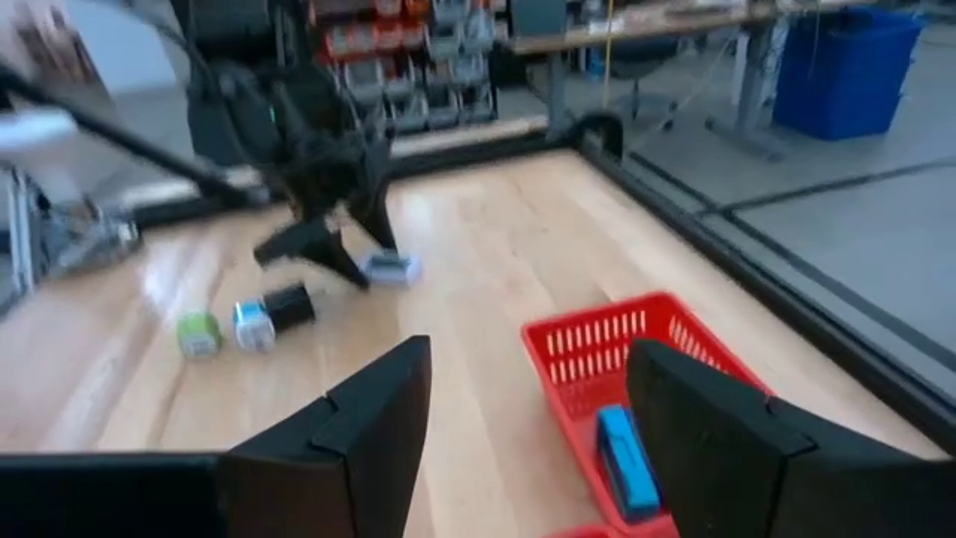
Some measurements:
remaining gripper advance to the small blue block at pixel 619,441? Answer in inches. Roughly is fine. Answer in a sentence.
Counting only the direction the gripper points, the small blue block at pixel 619,441 is ahead of the jaw tips by 5 inches.
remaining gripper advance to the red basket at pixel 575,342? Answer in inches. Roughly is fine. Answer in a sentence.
Counting only the direction the gripper points, the red basket at pixel 575,342 is ahead of the jaw tips by 8 inches.
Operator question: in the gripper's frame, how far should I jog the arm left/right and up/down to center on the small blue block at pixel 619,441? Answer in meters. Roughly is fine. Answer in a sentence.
To center the small blue block at pixel 619,441 on the tool axis, the gripper moves 0.07 meters right and 0.13 meters down.
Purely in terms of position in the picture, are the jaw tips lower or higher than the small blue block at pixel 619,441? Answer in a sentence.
In the picture, the jaw tips appear higher than the small blue block at pixel 619,441.
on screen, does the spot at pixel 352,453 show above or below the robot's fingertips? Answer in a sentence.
In the image, the spot at pixel 352,453 is below the robot's fingertips.
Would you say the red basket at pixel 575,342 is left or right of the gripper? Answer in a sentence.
The side of the gripper that the red basket at pixel 575,342 is on is the right.
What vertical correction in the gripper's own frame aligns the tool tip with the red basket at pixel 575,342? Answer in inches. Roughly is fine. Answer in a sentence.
The up/down offset of the red basket at pixel 575,342 from the tool axis, in the gripper's frame, is 4 inches down.
